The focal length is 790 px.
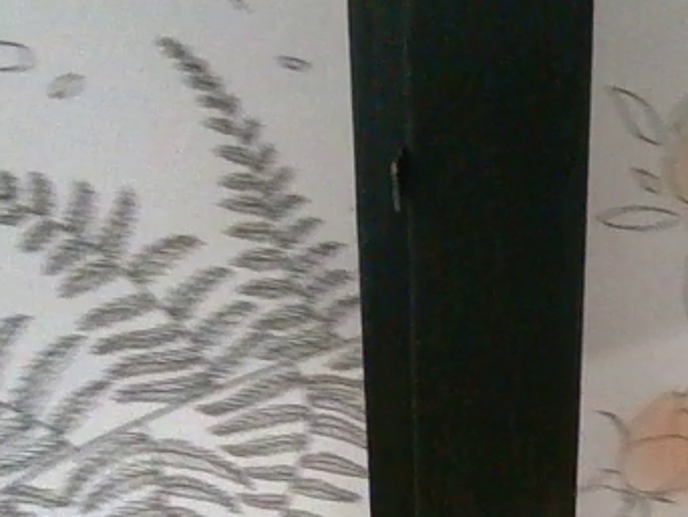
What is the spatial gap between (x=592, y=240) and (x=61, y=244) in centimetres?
7.7

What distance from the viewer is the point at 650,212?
110 millimetres

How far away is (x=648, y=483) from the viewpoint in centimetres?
11.9

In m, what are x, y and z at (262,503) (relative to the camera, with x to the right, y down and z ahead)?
(-0.013, 0.039, 0.125)

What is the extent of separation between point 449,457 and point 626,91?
0.200 feet

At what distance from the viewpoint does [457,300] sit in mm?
73

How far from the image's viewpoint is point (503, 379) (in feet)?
0.24

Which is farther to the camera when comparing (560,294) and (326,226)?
(326,226)

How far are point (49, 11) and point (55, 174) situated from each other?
22mm

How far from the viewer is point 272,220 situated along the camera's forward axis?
116 millimetres

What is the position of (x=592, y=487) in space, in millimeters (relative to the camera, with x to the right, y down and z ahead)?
(40, 37, 120)

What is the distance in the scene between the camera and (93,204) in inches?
4.64

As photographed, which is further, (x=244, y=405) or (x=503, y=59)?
(x=244, y=405)

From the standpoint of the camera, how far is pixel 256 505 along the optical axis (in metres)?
0.12

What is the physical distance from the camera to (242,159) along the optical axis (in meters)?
0.12

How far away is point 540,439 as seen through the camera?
0.244 ft

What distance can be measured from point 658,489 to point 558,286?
0.07 meters

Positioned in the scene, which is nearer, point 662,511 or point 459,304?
point 459,304

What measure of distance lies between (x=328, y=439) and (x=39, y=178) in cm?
5.6

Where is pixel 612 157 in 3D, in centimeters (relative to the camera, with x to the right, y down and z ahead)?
(3.8, -1.4, 10.9)
